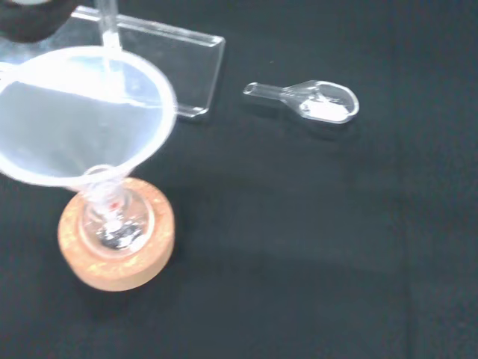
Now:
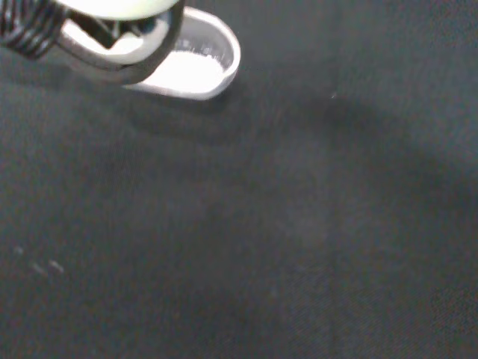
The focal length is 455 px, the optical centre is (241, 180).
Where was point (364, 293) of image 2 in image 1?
[420, 201]
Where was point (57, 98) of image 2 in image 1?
[278, 119]
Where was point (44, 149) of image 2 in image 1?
[279, 141]
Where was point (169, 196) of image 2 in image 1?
[334, 161]
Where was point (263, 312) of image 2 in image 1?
[380, 206]
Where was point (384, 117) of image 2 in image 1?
[423, 130]
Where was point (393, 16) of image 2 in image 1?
[424, 82]
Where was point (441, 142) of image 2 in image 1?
[449, 142]
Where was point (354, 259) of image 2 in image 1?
[415, 189]
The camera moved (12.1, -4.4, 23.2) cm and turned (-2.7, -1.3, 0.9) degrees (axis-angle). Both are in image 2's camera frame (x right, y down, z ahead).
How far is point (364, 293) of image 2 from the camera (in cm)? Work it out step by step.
In image 1: (420, 201)
Lens distortion: small
With the camera's turn undone = (420, 201) rotated by (2.7, 1.3, -0.9) degrees = (432, 177)
Disparity in y = 177 − 293 = -116 px
Pixels from centre = 177 − 180 = -3 px
Depth = (focal length × move down − pixels from centre × move ahead) ÷ disparity = (455 × (-4.4) − (-3) × 23.2) ÷ (-116) = (-2002 − (-69.6)) ÷ (-116) = -1932.4 ÷ (-116) = 16.7 cm
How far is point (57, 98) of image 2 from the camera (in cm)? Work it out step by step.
In image 1: (278, 119)
Lens distortion: small
With the camera's turn undone = (278, 119) rotated by (2.7, 1.3, -0.9) degrees = (288, 96)
Disparity in x = 288 − 57 = 231 px
Pixels from centre = 288 − 241 = 47 px
Depth = (focal length × move right − pixels from centre × move ahead) ÷ disparity = (455 × 12.1 − 47 × 23.2) ÷ 231 = (5505.5 − 1090.4) ÷ 231 = 4415.1 ÷ 231 = 19.1 cm
